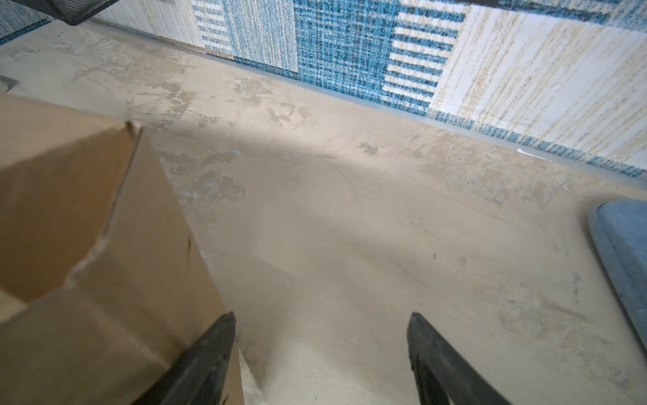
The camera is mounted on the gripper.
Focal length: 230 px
<question>For this image, determine the depth of pixel (x=279, y=260). (Unit: cm) A rough figure will do.</question>
<answer>In this image, the depth of pixel (x=279, y=260) is roughly 21 cm.</answer>
<question>Estimate the camera's range to pixel (x=347, y=387). (Unit: cm) A rough figure will do.</question>
<answer>Pixel (x=347, y=387) has a depth from the camera of 16 cm.</answer>
<question>When you look at this picture and think about how far things are from the camera, which would you say is nearer, pixel (x=440, y=200) or pixel (x=359, y=95)?</question>
<answer>Weighing pixel (x=440, y=200) against pixel (x=359, y=95) for camera distance, the nearer is pixel (x=440, y=200).</answer>
<question>Taking pixel (x=574, y=309) as the reference, how far behind it is pixel (x=165, y=51) in depth? (Unit: cm) A rough figure will do.</question>
<answer>Pixel (x=165, y=51) is farther from the camera than pixel (x=574, y=309) by 23 cm.</answer>
<question>Estimate depth: pixel (x=497, y=16). (Unit: cm) A rough figure will do.</question>
<answer>Looking through the camera, pixel (x=497, y=16) is about 23 cm away.</answer>
<question>Next, the distance between pixel (x=574, y=309) and pixel (x=497, y=16). (Unit: cm) A rough figure will do.</question>
<answer>Straight-line distance, pixel (x=574, y=309) to pixel (x=497, y=16): 26 cm.</answer>
<question>Pixel (x=440, y=200) and pixel (x=347, y=387): distance? (Unit: cm) A rough figure will do.</question>
<answer>Measured in 3D, the distance from pixel (x=440, y=200) to pixel (x=347, y=387) is 18 cm.</answer>
